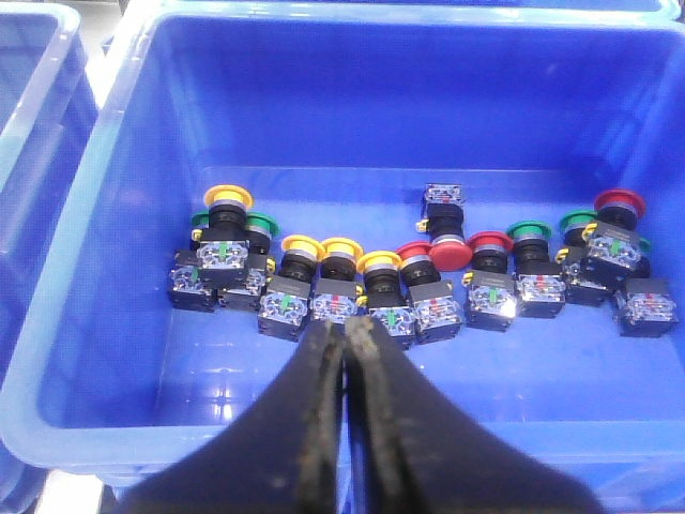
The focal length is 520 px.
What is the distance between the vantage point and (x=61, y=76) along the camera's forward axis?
1.173 ft

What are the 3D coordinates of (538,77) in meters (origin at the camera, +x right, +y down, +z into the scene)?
(0.163, -0.130, 0.441)

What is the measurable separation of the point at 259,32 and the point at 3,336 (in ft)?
0.878

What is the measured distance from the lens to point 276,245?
0.461m

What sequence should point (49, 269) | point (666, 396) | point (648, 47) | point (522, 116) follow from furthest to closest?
point (522, 116) > point (648, 47) > point (666, 396) > point (49, 269)

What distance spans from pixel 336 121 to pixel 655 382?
33.1cm

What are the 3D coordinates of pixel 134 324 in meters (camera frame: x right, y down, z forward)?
(-0.133, 0.058, 0.335)

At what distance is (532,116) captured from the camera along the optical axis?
0.475 metres

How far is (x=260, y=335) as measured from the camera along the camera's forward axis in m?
0.410

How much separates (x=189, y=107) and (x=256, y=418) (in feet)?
1.347

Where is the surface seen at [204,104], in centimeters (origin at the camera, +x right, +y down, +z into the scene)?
(-11.9, -11.1, 45.4)

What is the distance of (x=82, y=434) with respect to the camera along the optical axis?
0.210 m

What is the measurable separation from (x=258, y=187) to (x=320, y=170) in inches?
2.51

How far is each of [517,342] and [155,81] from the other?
1.110 ft

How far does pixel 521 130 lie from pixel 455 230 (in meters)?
0.122

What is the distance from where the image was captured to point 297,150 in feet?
1.645

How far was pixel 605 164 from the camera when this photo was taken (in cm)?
51.3

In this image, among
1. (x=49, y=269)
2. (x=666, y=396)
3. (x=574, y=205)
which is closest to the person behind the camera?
(x=49, y=269)

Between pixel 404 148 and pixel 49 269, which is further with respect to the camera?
pixel 404 148

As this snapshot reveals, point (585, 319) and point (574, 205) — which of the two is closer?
point (585, 319)

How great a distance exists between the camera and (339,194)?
503mm

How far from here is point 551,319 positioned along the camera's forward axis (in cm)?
43.0

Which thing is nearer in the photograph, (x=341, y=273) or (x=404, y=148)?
(x=341, y=273)
